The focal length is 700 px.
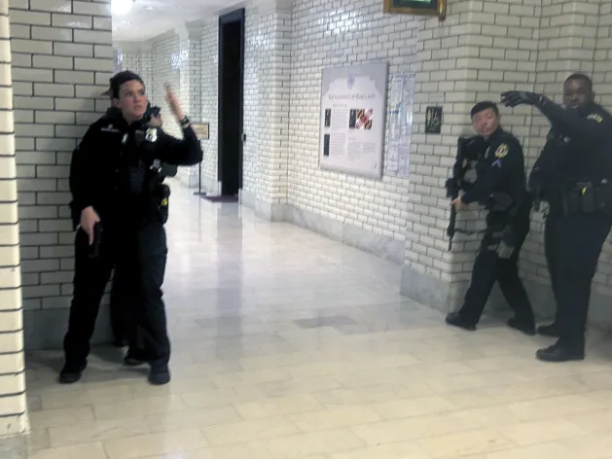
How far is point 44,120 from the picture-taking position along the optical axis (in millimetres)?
4256

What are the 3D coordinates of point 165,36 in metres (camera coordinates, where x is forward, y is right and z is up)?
(15.84, -3.16, 4.35)

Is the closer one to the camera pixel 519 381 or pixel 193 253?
pixel 519 381

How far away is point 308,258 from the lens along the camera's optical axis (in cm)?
782

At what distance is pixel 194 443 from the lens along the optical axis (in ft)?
10.7

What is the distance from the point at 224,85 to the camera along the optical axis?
1240 cm

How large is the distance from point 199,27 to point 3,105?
1143 cm

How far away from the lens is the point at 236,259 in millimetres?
7562

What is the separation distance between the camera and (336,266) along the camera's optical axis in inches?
291

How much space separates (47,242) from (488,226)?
10.0ft

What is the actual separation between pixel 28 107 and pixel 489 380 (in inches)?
127

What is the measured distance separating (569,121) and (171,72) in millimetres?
12423

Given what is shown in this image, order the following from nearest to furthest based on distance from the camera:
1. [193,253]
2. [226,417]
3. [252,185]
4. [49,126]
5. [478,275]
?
1. [226,417]
2. [49,126]
3. [478,275]
4. [193,253]
5. [252,185]

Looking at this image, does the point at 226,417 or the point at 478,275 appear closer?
the point at 226,417

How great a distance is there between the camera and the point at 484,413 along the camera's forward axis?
3731 millimetres

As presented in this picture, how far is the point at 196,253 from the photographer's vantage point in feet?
25.6

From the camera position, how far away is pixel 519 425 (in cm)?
360

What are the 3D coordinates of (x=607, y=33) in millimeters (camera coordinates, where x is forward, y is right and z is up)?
(5196, 2215, 1439)

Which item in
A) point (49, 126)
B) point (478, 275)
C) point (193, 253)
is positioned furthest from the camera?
point (193, 253)

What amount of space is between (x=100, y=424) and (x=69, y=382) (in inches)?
24.6

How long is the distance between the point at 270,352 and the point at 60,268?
57.2 inches

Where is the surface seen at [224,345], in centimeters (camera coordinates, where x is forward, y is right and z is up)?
(472, -55, -79)

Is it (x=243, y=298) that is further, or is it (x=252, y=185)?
(x=252, y=185)
